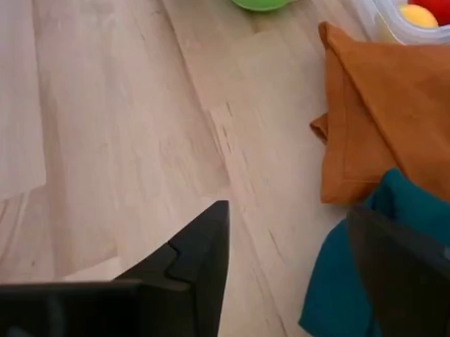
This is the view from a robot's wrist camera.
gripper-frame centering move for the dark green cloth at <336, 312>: 4 cm to the right, 9 cm down
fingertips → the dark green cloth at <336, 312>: 11 cm
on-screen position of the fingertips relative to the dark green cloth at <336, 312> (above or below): above
